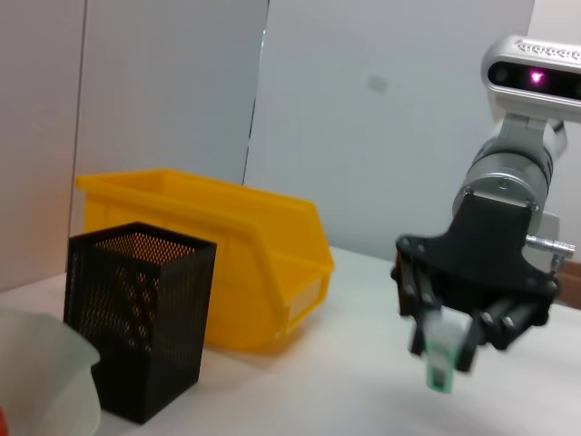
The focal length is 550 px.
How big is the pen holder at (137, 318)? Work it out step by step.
True span ≈ 13.8 cm
Opposite edges: (119, 416), (145, 225)
Span in the image = √((145 - 119)² + (416 - 225)²) = 193 px
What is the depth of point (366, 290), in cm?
71.0
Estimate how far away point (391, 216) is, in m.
0.92
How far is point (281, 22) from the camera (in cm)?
90.5
